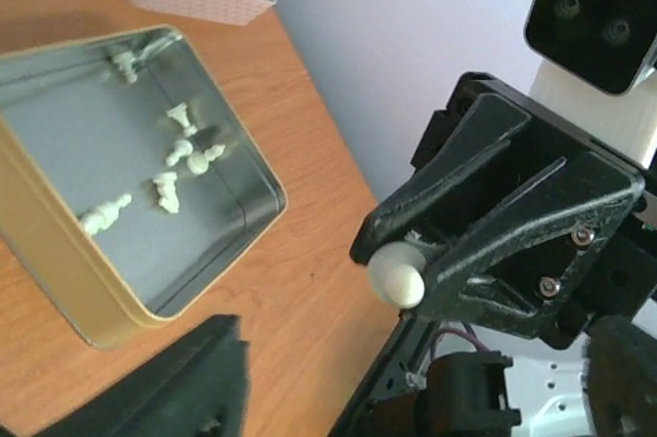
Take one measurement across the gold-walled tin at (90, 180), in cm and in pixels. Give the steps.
Physical size ≈ 19.5 cm
Edges: (3, 239), (221, 94)
Size in the image = √((221 − 3)² + (239 − 94)²) = 262 px
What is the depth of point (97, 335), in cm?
32.7
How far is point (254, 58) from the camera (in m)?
0.62
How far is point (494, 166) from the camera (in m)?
0.17
